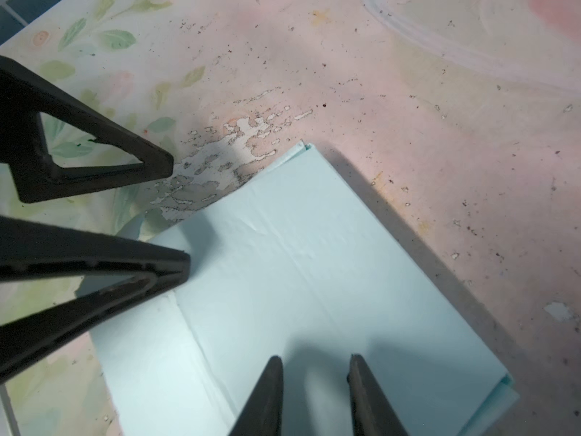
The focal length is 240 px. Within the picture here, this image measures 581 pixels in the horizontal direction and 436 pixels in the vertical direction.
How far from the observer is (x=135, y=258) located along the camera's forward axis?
9.1 cm

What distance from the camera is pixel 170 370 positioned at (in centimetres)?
10.9

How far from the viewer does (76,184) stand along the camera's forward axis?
155 mm

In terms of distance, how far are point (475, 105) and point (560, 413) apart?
190mm

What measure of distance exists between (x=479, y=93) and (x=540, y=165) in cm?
6.8

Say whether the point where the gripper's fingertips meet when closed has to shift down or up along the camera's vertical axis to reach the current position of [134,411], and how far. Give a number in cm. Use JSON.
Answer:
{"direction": "down", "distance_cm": 2.2}

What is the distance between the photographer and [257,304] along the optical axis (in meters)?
0.111

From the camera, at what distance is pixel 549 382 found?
119 mm

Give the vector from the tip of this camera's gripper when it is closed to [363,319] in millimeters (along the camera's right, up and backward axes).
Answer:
(24, 13, -11)

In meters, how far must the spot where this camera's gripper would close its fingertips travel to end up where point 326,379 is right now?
0.011

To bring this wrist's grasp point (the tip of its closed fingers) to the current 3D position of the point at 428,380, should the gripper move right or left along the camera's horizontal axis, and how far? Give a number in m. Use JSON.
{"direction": "right", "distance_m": 0.047}

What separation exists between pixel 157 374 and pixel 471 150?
0.743 feet

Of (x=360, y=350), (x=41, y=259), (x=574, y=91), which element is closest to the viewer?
(x=41, y=259)

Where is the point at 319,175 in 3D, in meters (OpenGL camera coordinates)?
(0.017, 0.022, -0.136)

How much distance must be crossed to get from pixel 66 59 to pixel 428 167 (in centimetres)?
39.0

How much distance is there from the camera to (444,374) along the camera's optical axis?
91mm

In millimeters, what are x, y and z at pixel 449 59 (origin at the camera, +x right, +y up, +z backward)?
(132, 123, -198)

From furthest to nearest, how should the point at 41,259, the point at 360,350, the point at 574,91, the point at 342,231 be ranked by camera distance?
the point at 574,91 > the point at 342,231 > the point at 360,350 > the point at 41,259

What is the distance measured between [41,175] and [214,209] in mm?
96

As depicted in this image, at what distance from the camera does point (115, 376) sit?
0.114m

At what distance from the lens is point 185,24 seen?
0.922 ft

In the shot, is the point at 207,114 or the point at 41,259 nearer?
the point at 41,259

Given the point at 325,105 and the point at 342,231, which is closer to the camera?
the point at 342,231

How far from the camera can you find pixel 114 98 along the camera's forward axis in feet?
0.874

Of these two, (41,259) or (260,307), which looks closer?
(41,259)

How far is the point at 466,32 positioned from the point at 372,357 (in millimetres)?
256

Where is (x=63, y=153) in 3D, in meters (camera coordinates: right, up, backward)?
(-0.212, 0.056, -0.256)
